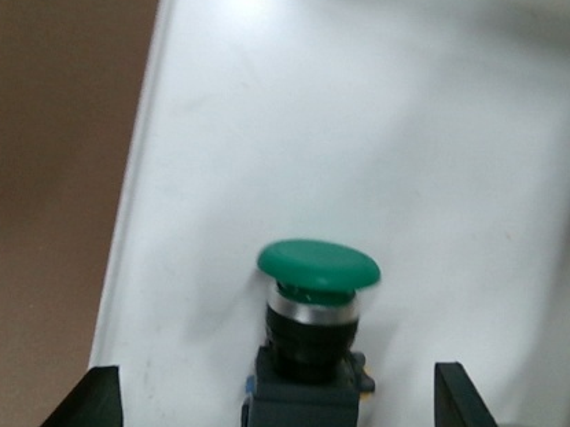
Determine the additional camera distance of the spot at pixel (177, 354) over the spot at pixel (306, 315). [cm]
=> 3 cm
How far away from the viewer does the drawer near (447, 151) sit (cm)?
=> 22 cm
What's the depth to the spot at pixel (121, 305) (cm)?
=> 22 cm
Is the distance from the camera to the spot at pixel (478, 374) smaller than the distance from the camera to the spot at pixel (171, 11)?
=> no
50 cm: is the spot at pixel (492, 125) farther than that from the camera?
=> no
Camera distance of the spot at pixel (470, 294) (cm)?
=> 23 cm
